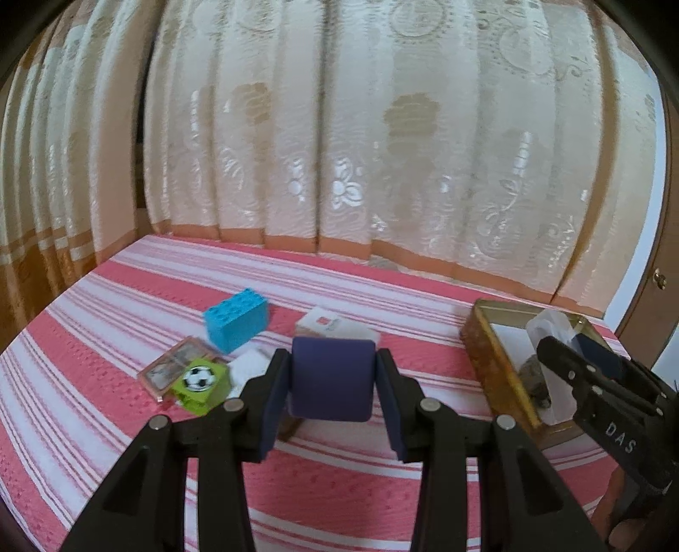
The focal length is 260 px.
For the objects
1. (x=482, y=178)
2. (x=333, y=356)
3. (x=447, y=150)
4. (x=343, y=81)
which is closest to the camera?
(x=333, y=356)

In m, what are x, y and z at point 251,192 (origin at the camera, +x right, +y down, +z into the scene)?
(-0.139, -0.169, 0.413)

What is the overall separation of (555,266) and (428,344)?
0.369m

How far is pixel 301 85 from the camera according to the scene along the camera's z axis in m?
0.286

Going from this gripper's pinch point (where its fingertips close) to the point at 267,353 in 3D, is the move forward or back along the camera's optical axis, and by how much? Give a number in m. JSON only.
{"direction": "forward", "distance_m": 0.121}

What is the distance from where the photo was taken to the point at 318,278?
1.284ft

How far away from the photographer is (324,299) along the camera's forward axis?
34.7 cm

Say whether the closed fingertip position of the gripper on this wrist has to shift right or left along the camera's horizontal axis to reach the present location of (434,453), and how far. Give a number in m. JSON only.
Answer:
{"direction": "right", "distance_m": 0.027}

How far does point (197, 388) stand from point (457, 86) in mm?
474

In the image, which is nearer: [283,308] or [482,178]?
[283,308]

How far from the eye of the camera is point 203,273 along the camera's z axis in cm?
36.2

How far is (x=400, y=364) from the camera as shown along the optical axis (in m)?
0.262

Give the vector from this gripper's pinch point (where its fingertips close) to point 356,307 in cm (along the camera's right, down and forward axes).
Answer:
(3.3, -1.3, 21.1)

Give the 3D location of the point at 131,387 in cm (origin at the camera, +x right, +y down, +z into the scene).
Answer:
(-19.0, 9.1, 17.8)

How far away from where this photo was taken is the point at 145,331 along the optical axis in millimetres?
243

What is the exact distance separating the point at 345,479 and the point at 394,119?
0.460 m

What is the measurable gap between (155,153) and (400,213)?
19.43 inches

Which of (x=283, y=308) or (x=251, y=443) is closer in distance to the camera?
(x=251, y=443)

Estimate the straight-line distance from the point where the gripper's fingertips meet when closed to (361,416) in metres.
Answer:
0.034

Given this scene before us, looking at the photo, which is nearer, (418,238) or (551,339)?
(551,339)

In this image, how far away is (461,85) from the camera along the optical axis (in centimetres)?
25.3

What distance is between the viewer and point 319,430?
187 millimetres

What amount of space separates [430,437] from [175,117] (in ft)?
1.782

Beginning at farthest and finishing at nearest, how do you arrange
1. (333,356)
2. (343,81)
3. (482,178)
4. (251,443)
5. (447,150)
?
(482,178) → (447,150) → (343,81) → (333,356) → (251,443)

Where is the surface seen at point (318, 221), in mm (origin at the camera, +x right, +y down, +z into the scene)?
(-22, -117, 426)

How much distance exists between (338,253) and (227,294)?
202 millimetres

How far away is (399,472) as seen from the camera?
6.25 inches
